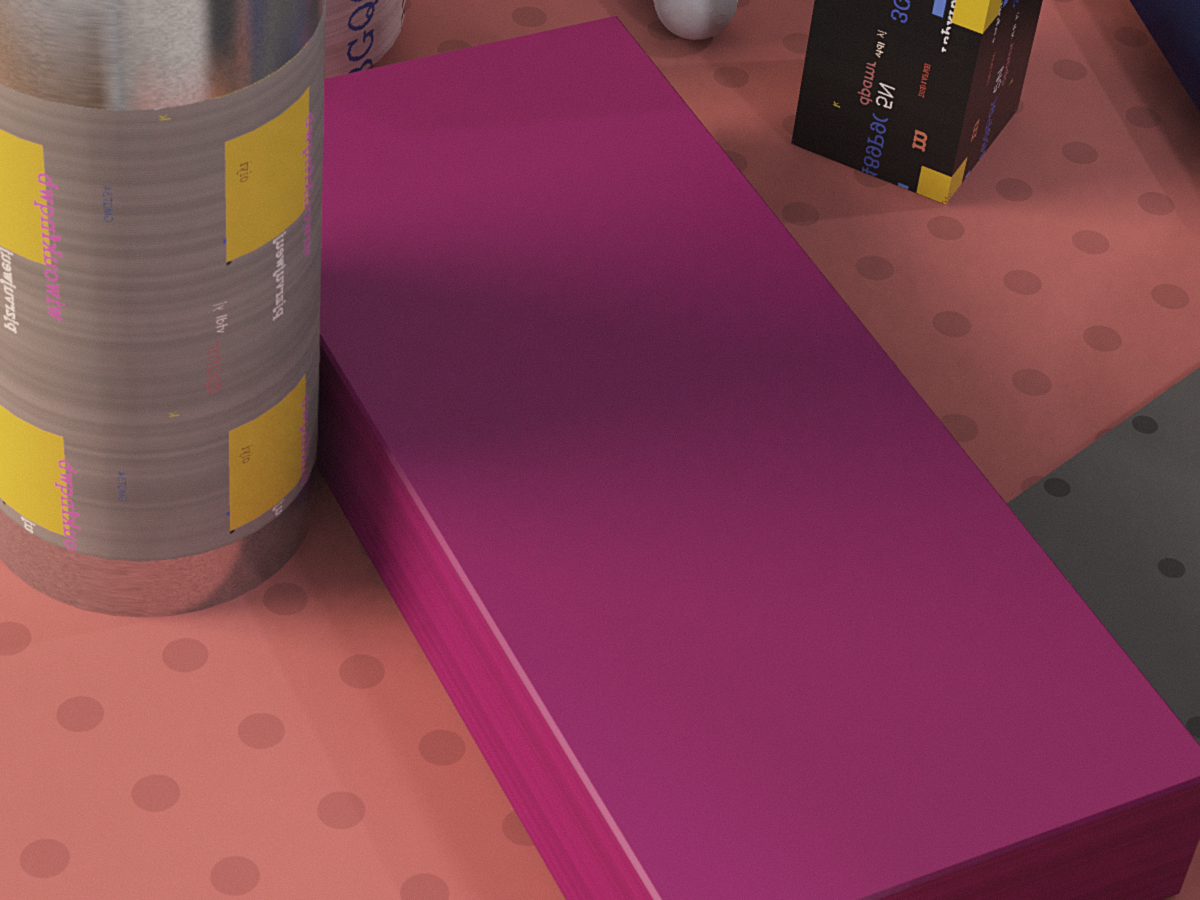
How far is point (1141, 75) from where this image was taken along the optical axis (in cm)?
65.9

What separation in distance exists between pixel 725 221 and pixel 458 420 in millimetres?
80

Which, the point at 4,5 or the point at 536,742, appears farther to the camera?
the point at 536,742

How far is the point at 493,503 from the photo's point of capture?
1.608 ft

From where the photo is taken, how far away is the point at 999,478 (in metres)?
0.555

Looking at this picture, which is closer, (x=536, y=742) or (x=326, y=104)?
(x=536, y=742)

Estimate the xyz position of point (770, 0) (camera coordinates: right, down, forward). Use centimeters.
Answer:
(4.1, -10.8, 66.9)

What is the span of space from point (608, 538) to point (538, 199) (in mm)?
94

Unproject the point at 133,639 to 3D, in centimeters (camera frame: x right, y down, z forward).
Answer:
(-8.5, 3.4, 50.5)

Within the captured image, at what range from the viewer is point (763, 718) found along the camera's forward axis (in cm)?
45.9

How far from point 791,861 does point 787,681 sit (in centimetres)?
3.8

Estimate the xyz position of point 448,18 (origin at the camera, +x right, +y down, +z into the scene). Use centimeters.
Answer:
(-3.6, -10.1, 65.2)

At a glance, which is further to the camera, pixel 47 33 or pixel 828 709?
pixel 828 709

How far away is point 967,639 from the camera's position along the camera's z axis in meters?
0.476

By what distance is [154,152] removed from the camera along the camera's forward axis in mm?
436

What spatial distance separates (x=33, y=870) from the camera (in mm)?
467

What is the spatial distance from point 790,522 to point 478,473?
0.056 meters

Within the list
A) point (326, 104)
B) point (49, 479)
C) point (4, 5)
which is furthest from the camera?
point (326, 104)

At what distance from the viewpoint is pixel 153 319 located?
1.509ft

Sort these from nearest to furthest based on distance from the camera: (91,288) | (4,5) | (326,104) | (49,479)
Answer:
(4,5) < (91,288) < (49,479) < (326,104)

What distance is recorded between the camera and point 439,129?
566mm

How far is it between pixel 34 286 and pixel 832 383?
0.151 metres

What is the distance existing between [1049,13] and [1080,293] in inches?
4.12
